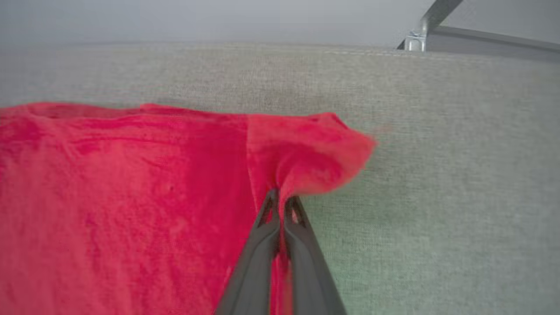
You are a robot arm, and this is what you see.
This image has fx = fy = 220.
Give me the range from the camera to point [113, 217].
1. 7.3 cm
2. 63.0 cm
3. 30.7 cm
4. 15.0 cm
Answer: 4. 15.0 cm
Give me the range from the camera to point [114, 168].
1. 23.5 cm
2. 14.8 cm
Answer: 2. 14.8 cm
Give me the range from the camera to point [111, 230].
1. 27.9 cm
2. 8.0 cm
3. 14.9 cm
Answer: 3. 14.9 cm
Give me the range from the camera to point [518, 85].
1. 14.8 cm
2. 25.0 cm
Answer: 1. 14.8 cm
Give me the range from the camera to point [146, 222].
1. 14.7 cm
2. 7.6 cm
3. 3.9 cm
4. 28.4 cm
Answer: 1. 14.7 cm
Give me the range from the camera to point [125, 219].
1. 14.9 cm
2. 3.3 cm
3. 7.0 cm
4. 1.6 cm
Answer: 1. 14.9 cm
